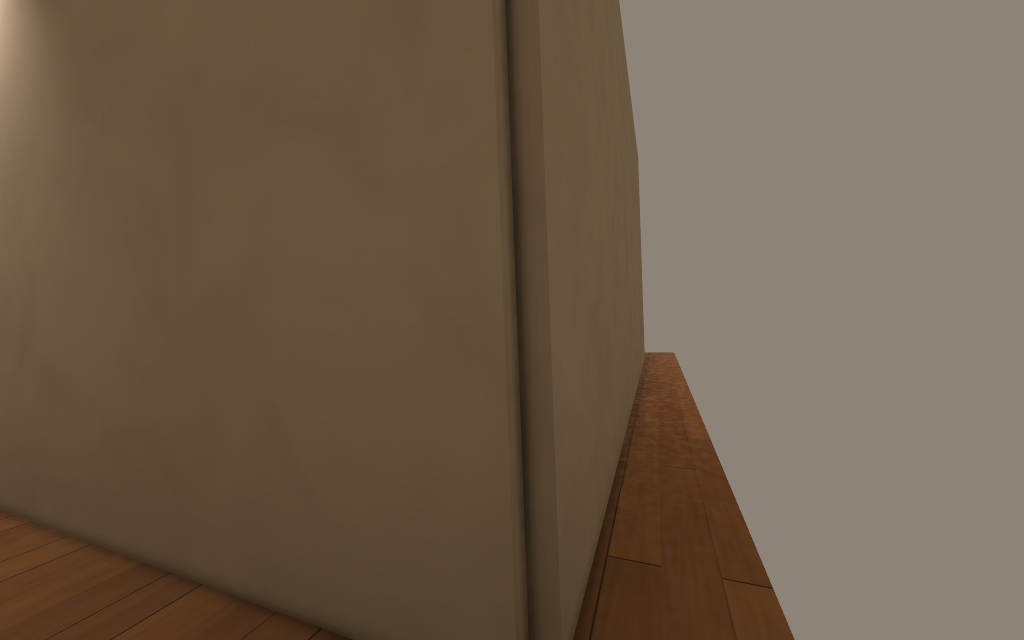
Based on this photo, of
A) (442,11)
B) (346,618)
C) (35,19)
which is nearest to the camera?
(442,11)

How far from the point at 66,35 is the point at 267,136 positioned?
0.942 meters

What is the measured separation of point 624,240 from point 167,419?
2164 mm

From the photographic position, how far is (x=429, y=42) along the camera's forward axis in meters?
0.633

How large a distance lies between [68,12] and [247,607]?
5.565ft

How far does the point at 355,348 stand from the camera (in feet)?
2.324

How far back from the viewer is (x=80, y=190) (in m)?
1.068

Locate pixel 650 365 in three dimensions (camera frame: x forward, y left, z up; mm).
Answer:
(4245, -1589, -522)

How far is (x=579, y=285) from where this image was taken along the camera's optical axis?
0.880 m

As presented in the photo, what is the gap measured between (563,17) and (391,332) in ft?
2.523

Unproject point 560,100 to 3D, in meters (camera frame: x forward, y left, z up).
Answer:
(0.753, -0.099, 0.447)

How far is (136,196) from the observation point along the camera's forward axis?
965 mm

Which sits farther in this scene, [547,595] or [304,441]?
[304,441]

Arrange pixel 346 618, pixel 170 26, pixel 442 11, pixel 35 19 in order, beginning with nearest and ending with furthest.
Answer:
pixel 442 11
pixel 346 618
pixel 170 26
pixel 35 19

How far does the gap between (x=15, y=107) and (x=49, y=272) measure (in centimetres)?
57.9

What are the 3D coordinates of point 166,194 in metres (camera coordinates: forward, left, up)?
(0.917, 0.857, 0.311)

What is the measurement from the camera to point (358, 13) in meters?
0.687

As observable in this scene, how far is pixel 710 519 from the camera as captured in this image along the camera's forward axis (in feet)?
3.596

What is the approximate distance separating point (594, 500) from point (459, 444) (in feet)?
1.763

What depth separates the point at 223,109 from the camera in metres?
0.832

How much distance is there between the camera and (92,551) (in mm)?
1051

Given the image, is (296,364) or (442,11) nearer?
(442,11)

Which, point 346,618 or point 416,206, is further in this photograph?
point 346,618
